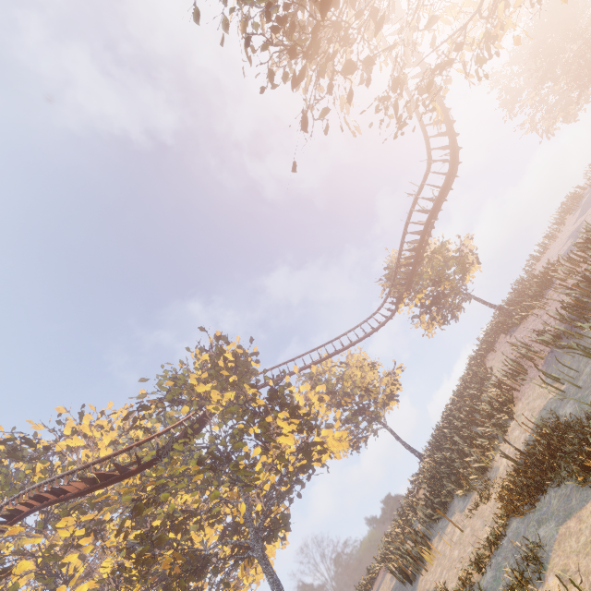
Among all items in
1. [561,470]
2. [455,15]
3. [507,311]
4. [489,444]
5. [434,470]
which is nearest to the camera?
[561,470]

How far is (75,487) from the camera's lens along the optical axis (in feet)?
51.9

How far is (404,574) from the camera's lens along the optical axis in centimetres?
1380

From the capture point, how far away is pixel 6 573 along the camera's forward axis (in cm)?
1895

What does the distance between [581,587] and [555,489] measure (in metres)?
3.26

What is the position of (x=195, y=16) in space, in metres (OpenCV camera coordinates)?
(-3.09, -8.62, 9.12)

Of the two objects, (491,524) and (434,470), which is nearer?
(491,524)

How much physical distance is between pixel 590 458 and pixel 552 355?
857cm

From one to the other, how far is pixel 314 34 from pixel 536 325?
19.6 m

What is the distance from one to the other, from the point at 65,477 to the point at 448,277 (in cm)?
2867

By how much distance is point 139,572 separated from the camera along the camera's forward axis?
16.8m

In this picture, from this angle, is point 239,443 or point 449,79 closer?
point 449,79

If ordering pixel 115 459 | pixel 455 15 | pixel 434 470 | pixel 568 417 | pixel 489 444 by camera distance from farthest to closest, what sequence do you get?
pixel 115 459, pixel 434 470, pixel 489 444, pixel 455 15, pixel 568 417

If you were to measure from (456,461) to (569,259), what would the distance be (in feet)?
42.9

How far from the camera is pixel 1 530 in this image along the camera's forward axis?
19938 millimetres

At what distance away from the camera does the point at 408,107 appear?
8.46 metres

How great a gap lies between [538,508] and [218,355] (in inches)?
776

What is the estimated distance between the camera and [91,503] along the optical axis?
2208cm

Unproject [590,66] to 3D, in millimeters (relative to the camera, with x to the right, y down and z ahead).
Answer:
(25242, -19553, 25281)

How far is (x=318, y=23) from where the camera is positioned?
617 cm

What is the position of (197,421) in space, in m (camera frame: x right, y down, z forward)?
(-6.63, 8.49, 19.91)

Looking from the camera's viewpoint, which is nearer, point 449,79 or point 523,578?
point 523,578

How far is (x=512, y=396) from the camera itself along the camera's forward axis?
14.0 meters
